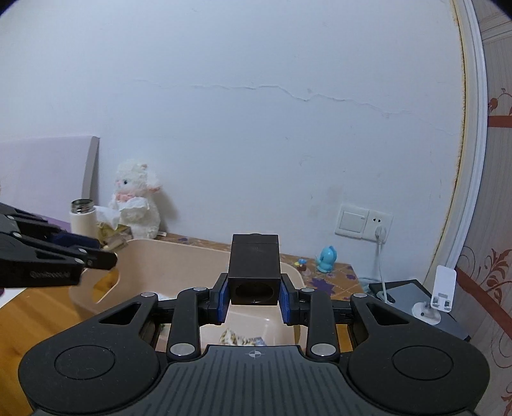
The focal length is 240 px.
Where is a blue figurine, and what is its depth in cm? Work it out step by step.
Position in the image: (326, 260)
Endpoints: (321, 272), (331, 245)
Size in the image = √((331 - 321)² + (272 - 245)²) = 29 px
Real size ≈ 7.7 cm
Distance = focal length × real size / size in the image = 240 × 7.7 / 29 = 63.7 cm
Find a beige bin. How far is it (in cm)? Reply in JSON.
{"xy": [164, 268], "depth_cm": 40.1}
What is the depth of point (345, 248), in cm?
68.0
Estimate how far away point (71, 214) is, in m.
0.394
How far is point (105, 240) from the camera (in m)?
0.481
